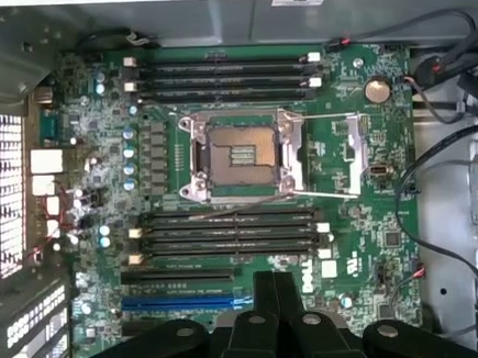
[request] Set the gripper width for the CPU socket at x=244, y=152: how wide is it (centimeters)? Tell me briefly.
[reply] My estimate is 8.8 cm.
